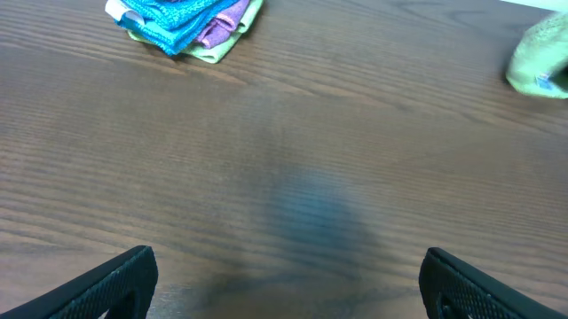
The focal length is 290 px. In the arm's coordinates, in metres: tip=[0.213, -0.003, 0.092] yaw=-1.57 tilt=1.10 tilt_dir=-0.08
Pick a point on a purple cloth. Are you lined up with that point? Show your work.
Purple cloth: pixel (214, 35)
Going straight down, the gripper lands at: (258, 312)
Gap right in the picture ≈ -0.063 m
Gap up in the picture ≈ 0.247 m
Picture right, in the arm's axes = (cos(yaw), sin(yaw)) = (cos(-1.57), sin(-1.57)) = (0.001, -1.000)
Picture up, in the arm's axes = (-sin(yaw), cos(yaw)) = (1.000, 0.001)
Move = gap right × picture right + gap up × picture up = -0.063 × (0.001, -1.000) + 0.247 × (1.000, 0.001) = (0.247, 0.063) m
New position = tip + move = (0.213, -0.003) + (0.247, 0.063) = (0.460, 0.060) m
Length of the move = √(0.247² + 0.063²) = 0.255 m
Lined up (within 0.02 m)? 0.255 ≥ 0.02, so no
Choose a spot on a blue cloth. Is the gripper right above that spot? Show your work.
Blue cloth: pixel (172, 39)
Going straight down, the gripper lands at: (258, 312)
Gap right in the picture ≈ -0.095 m
Gap up in the picture ≈ 0.212 m
Picture right, in the arm's axes = (cos(yaw), sin(yaw)) = (cos(-1.57), sin(-1.57)) = (0.001, -1.000)
Picture up, in the arm's axes = (-sin(yaw), cos(yaw)) = (1.000, 0.001)
Move = gap right × picture right + gap up × picture up = -0.095 × (0.001, -1.000) + 0.212 × (1.000, 0.001) = (0.212, 0.095) m
New position = tip + move = (0.213, -0.003) + (0.212, 0.095) = (0.425, 0.092) m
Length of the move = √(0.212² + 0.095²) = 0.232 m
Lined up (within 0.02 m)? 0.232 ≥ 0.02, so no
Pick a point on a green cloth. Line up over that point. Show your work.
Green cloth: pixel (537, 78)
Going straight down, the gripper lands at: (258, 312)
Gap right in the picture ≈ 0.316 m
Gap up in the picture ≈ 0.256 m
Picture right, in the arm's axes = (cos(yaw), sin(yaw)) = (cos(-1.57), sin(-1.57)) = (0.001, -1.000)
Picture up, in the arm's axes = (-sin(yaw), cos(yaw)) = (1.000, 0.001)
Move = gap right × picture right + gap up × picture up = 0.316 × (0.001, -1.000) + 0.256 × (1.000, 0.001) = (0.256, -0.316) m
New position = tip + move = (0.213, -0.003) + (0.256, -0.316) = (0.469, -0.319) m
Length of the move = √(0.256² + (-0.316)²) = 0.407 m
Already lined up (within 0.02 m)? 0.407 ≥ 0.02, so no
